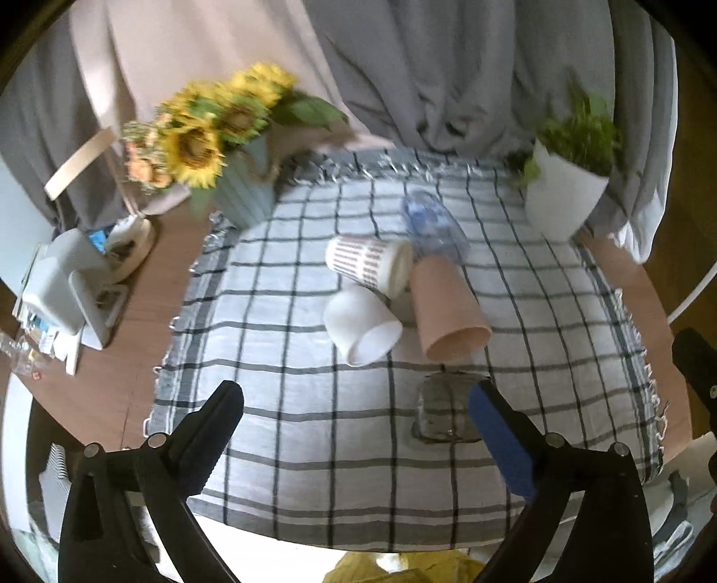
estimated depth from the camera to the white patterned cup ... 288mm
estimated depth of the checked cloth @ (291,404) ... 266mm
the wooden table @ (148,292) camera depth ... 412mm
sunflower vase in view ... true
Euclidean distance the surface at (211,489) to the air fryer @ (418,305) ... not in frame
